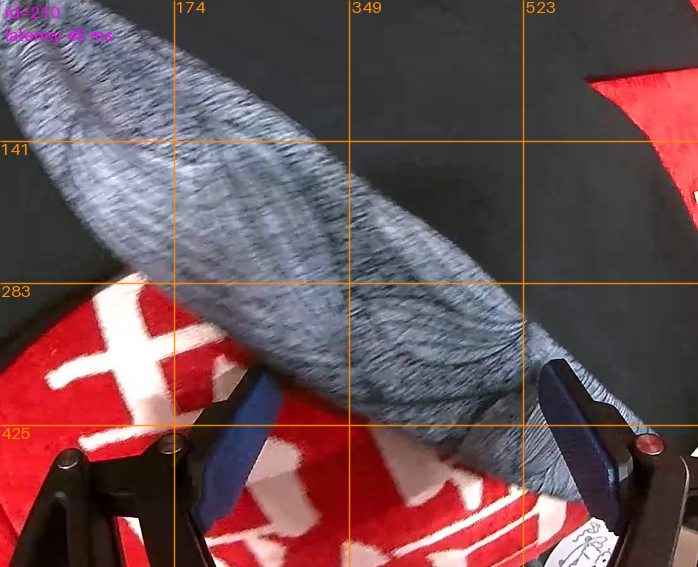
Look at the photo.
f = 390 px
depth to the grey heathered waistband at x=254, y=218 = 11cm
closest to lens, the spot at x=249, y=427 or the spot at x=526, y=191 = The spot at x=249, y=427
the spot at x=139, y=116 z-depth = 10cm
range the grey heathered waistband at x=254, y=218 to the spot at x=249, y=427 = 6cm
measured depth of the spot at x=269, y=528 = 12cm
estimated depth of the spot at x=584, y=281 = 13cm
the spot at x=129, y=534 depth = 11cm
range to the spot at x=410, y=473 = 13cm
